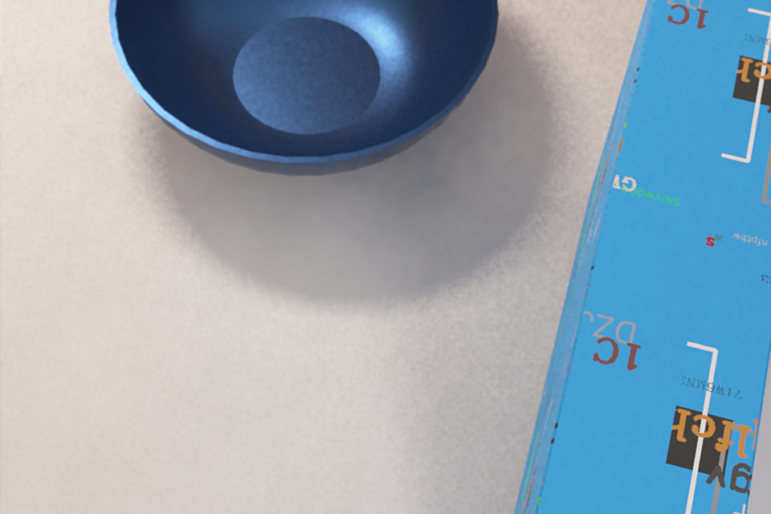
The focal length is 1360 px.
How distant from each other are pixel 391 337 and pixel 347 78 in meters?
0.147

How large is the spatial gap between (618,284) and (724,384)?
0.044 meters

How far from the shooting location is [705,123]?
451 mm

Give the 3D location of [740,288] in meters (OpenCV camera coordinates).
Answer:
(0.109, 0.010, 0.420)

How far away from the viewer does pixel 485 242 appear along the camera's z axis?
65.2 centimetres

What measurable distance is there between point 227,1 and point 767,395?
33.3 cm

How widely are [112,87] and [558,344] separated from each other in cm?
27.6

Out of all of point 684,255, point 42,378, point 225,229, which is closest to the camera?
point 684,255

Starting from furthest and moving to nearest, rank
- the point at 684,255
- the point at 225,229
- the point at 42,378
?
the point at 225,229 > the point at 42,378 > the point at 684,255

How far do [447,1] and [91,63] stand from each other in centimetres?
18.5

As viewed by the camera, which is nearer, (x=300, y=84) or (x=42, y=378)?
(x=42, y=378)

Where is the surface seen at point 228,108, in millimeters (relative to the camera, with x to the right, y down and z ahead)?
(-78, -74, 680)

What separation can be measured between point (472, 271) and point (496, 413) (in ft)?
0.238

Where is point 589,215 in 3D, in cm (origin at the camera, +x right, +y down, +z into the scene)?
(8.6, -1.7, 57.6)

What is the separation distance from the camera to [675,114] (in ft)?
1.485

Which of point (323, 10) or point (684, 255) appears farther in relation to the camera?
point (323, 10)

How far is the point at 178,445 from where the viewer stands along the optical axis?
1.953ft

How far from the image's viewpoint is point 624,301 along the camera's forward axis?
16.40 inches

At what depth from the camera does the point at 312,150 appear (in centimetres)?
66.8

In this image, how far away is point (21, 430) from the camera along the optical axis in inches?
23.49

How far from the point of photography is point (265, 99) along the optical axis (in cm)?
68.6

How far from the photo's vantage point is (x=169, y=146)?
0.674 meters
